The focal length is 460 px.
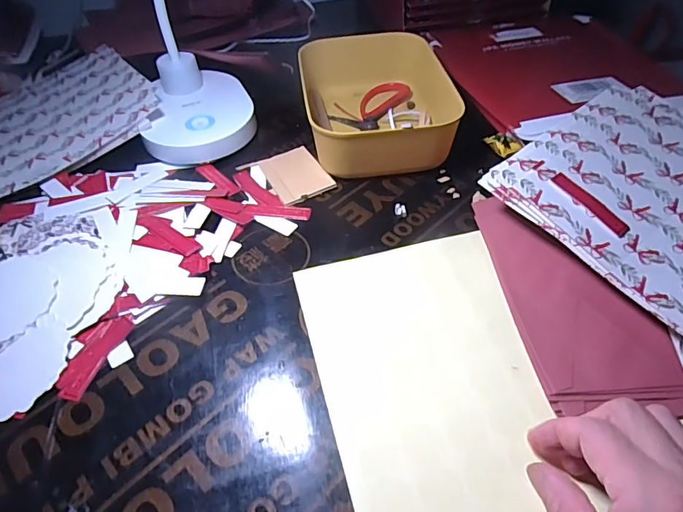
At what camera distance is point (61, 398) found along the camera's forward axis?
29.1 centimetres

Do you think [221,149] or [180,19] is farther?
[180,19]

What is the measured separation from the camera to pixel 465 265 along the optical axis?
1.179 ft

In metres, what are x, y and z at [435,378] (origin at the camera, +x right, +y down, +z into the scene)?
(0.060, 0.079, 0.295)

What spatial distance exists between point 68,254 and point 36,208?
0.095 metres

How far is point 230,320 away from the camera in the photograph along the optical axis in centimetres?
33.0

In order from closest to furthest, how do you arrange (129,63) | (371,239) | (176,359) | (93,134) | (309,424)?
(309,424), (176,359), (371,239), (93,134), (129,63)

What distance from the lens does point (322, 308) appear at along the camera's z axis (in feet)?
1.096

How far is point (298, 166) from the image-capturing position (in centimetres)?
44.3

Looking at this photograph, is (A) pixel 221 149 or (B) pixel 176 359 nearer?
(B) pixel 176 359

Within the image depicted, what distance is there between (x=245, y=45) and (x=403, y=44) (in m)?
0.268

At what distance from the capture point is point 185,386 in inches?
11.65

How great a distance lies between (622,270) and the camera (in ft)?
0.977

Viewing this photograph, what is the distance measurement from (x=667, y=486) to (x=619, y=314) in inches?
5.65

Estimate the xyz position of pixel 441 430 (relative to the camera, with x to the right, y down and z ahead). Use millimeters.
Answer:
(59, 103, 270)

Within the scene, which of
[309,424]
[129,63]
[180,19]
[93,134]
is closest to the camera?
[309,424]

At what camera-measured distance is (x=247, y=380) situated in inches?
11.71

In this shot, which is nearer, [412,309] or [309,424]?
[309,424]

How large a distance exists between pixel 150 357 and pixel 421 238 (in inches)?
8.78

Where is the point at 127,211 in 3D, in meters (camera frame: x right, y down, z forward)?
(-0.189, -0.039, 0.403)

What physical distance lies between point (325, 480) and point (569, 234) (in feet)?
0.728

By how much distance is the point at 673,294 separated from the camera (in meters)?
0.289

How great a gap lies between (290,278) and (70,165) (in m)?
0.263
